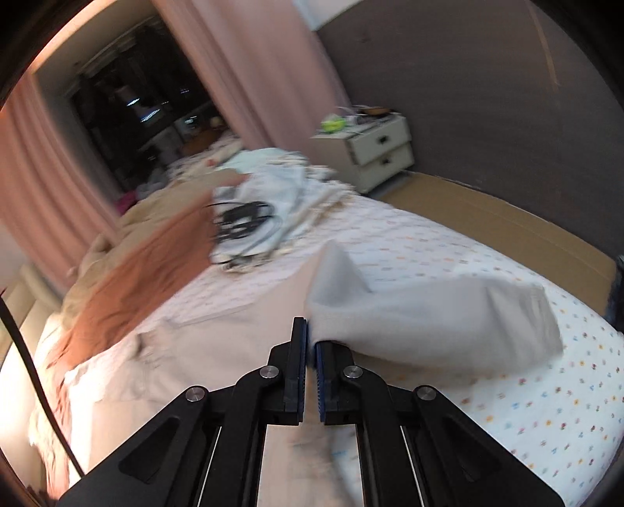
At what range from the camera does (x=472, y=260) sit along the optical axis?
300 mm

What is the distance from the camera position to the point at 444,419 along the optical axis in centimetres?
5.1

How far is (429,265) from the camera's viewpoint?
12.88 inches

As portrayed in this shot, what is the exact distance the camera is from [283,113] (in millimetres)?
1335

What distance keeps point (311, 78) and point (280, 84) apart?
0.224 metres

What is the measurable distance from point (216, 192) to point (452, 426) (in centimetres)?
75.3

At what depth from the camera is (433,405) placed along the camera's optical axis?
5.6 cm

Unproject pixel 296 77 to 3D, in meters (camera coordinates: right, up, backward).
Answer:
(-0.095, 1.203, -1.252)

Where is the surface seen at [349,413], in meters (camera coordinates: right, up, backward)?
(0.011, -0.044, -0.063)

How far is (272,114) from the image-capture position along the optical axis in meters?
1.310

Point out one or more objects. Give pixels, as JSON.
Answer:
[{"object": "white nightstand", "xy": [374, 148]}, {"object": "sheet", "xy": [546, 402]}]

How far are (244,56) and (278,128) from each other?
0.548 meters

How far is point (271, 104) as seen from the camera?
1279 mm

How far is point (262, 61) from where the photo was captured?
3.665 feet

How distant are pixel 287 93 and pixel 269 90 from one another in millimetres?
121
